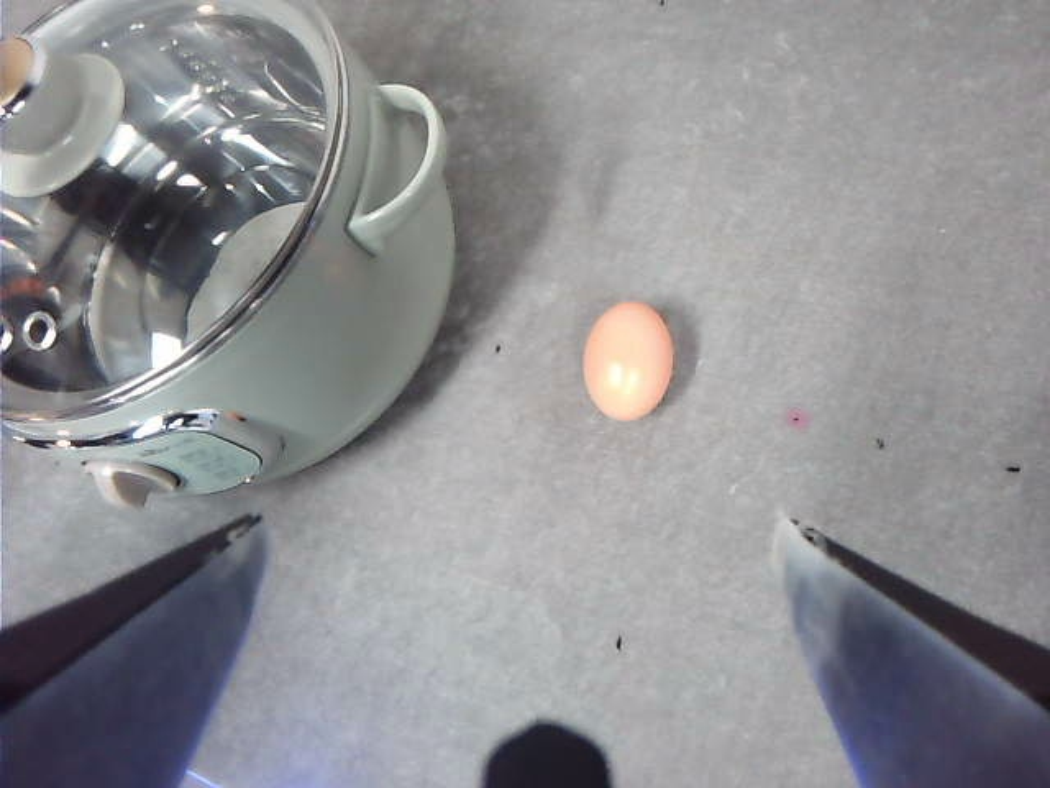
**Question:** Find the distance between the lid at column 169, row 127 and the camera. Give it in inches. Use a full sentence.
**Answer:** From where the picture was taken, the lid at column 169, row 127 is about 15.8 inches away.

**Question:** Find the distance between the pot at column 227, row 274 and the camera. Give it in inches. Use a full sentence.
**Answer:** From where the picture was taken, the pot at column 227, row 274 is about 17.4 inches away.

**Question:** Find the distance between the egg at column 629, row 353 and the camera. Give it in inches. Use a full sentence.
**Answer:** From where the picture was taken, the egg at column 629, row 353 is about 13.5 inches away.

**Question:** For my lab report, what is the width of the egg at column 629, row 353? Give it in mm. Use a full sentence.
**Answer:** The egg at column 629, row 353 is approximately 42 millimeters in width.

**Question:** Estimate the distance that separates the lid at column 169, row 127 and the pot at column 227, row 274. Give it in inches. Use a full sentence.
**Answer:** From the lid at column 169, row 127 to the pot at column 227, row 274 it is 3.4 inches.

